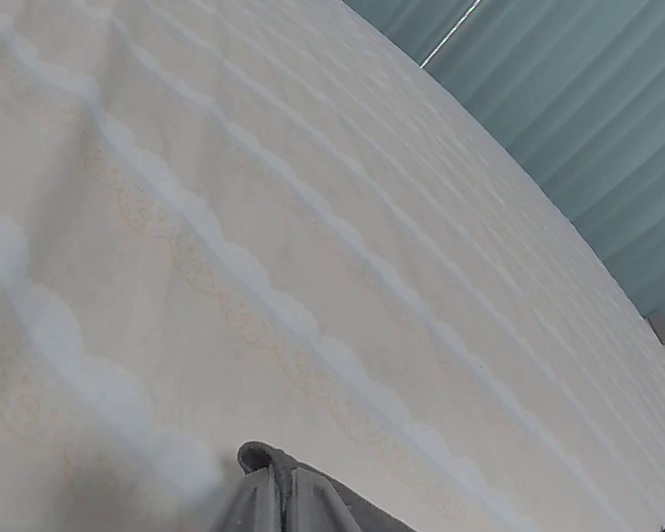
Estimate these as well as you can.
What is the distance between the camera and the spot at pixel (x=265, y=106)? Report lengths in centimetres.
27 cm

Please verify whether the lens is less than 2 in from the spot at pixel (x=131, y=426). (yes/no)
No

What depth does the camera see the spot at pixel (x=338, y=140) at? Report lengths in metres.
0.30 m

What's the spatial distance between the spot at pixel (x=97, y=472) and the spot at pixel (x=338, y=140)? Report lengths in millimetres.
275 mm

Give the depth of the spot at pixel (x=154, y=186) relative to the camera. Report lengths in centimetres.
16 cm

